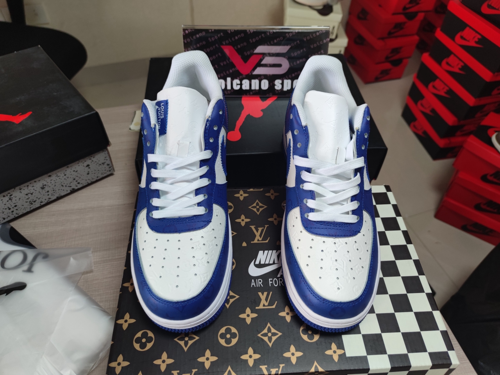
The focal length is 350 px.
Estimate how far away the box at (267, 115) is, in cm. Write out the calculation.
Edges: (136, 152), (386, 146)
Physical size across the line of sight ~ 43.3 cm
Apparent size = sqrt((386 - 136)**2 + (152 - 146)**2) = 250 px
Distance from the camera = focal length * physical size / apparent size = 350 * 43.3 / 250 = 60.6 cm
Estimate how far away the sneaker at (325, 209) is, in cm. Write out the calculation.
Edges: (328, 55), (328, 331)
Physical size across the line of sight ~ 30.2 cm
Apparent size = 331 - 55 = 276 px
Distance from the camera = focal length * physical size / apparent size = 350 * 30.2 / 276 = 38.3 cm
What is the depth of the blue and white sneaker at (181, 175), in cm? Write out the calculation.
Edges: (181, 53), (181, 331)
Physical size across the line of sight ~ 29.7 cm
Apparent size = 331 - 53 = 278 px
Distance from the camera = focal length * physical size / apparent size = 350 * 29.7 / 278 = 37.4 cm
